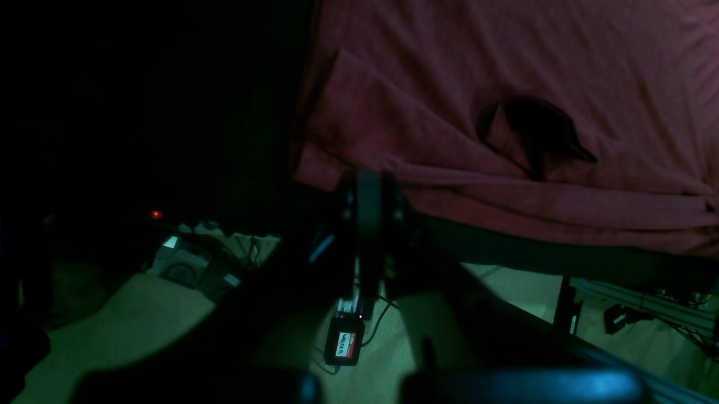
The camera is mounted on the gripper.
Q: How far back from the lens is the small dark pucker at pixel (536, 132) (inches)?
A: roughly 7.8 inches
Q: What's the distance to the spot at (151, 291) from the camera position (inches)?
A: roughly 30.7 inches
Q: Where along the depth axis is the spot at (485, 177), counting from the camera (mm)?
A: roughly 190 millimetres
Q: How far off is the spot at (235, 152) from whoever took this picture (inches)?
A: roughly 5.9 inches
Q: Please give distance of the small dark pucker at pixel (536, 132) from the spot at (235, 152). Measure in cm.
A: roughly 18.3 centimetres
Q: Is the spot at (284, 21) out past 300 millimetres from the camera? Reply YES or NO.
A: NO
